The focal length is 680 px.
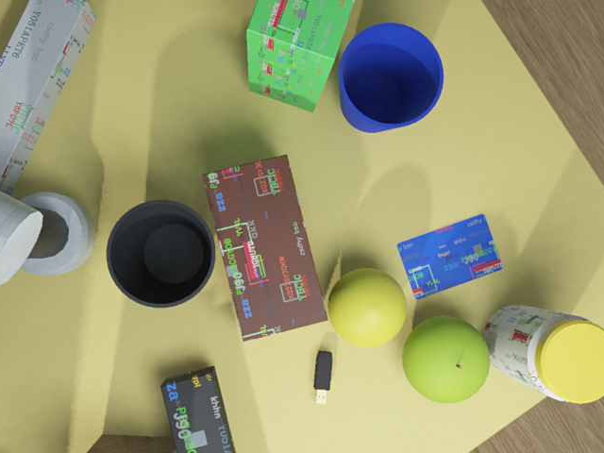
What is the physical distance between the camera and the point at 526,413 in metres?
1.479

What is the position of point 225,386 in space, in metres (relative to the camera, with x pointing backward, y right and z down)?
(-0.600, -0.068, 0.141)

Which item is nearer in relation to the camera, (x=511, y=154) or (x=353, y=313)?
(x=353, y=313)

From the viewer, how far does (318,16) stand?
0.447 metres

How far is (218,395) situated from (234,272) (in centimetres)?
11.4

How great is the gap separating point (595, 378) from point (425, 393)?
13.4 centimetres

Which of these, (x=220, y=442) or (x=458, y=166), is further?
(x=458, y=166)

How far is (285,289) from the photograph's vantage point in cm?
53.3

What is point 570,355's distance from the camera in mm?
491

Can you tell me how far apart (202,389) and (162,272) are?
108mm

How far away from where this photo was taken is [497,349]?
572mm

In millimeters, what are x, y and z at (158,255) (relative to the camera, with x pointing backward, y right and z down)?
(-596, -126, 25)

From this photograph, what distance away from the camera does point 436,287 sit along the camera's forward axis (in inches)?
24.21

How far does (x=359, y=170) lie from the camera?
0.615 meters

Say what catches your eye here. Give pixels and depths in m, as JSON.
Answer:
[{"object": "card", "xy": [449, 256], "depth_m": 0.617}, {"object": "ball", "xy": [367, 307], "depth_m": 0.544}, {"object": "box", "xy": [23, 92], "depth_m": 0.559}, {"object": "cup", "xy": [160, 254], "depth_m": 0.597}]

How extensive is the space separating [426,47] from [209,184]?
0.658 feet

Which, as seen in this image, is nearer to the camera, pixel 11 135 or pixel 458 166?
pixel 11 135

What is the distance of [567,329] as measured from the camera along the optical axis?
49.2cm
